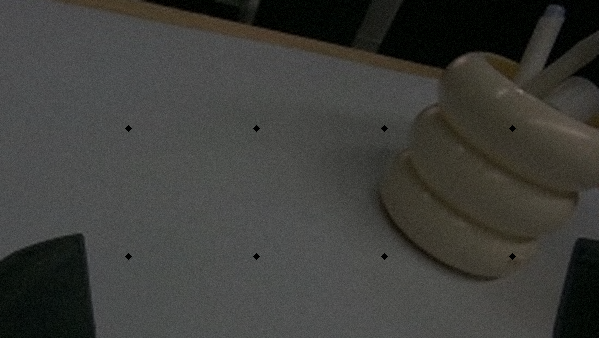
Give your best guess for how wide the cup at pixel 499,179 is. 95 mm
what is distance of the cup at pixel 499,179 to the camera 237 mm
